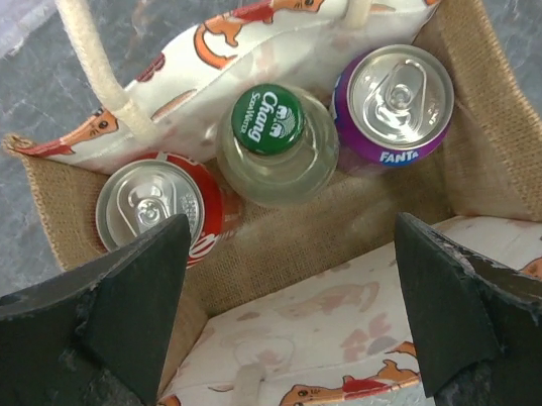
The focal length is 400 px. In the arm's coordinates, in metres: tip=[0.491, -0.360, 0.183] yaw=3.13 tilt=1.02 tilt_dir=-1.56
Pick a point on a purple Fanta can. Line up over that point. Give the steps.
Purple Fanta can: at (392, 108)
Going straight down, the gripper lands at: (298, 221)
Offset right in the picture ≈ 0.049 m
Offset up in the picture ≈ 0.055 m
Picture right, in the arm's axes = (cos(yaw), sin(yaw)) = (cos(3.13), sin(3.13)) = (-1.000, 0.012)
Picture up, in the arm's axes = (-sin(yaw), cos(yaw)) = (-0.012, -1.000)
Move = offset right · picture right + offset up · picture up = 0.049 · (-1.000, 0.012) + 0.055 · (-0.012, -1.000) = (-0.050, -0.054) m
New position = tip + move = (0.491, -0.360) + (-0.050, -0.054) = (0.441, -0.414) m
Distance to move = √((-0.050)² + (-0.054)²) = 0.074 m
Lined up before the move (within 0.02 m)? 0.074 ≥ 0.02, so no
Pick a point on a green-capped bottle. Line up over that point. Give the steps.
Green-capped bottle: at (277, 134)
Going straight down, the gripper lands at: (298, 221)
Offset right in the picture ≈ -0.004 m
Offset up in the picture ≈ 0.029 m
Picture right, in the arm's axes = (cos(yaw), sin(yaw)) = (cos(3.13), sin(3.13)) = (-1.000, 0.012)
Picture up, in the arm's axes = (-sin(yaw), cos(yaw)) = (-0.012, -1.000)
Move = offset right · picture right + offset up · picture up = -0.004 · (-1.000, 0.012) + 0.029 · (-0.012, -1.000) = (0.004, -0.029) m
New position = tip + move = (0.491, -0.360) + (0.004, -0.029) = (0.495, -0.389) m
Distance to move = √(0.004² + (-0.029)²) = 0.029 m
Lined up before the move (within 0.02 m)? 0.029 ≥ 0.02, so no
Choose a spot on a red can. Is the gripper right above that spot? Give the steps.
Red can: at (160, 185)
Going straight down, the gripper lands at: (298, 221)
Offset right in the picture ≈ -0.065 m
Offset up in the picture ≈ 0.017 m
Picture right, in the arm's axes = (cos(yaw), sin(yaw)) = (cos(3.13), sin(3.13)) = (-1.000, 0.012)
Picture up, in the arm's axes = (-sin(yaw), cos(yaw)) = (-0.012, -1.000)
Move = offset right · picture right + offset up · picture up = -0.065 · (-1.000, 0.012) + 0.017 · (-0.012, -1.000) = (0.065, -0.018) m
New position = tip + move = (0.491, -0.360) + (0.065, -0.018) = (0.556, -0.378) m
Distance to move = √(0.065² + (-0.018)²) = 0.067 m
Lined up (within 0.02 m)? 0.067 ≥ 0.02, so no
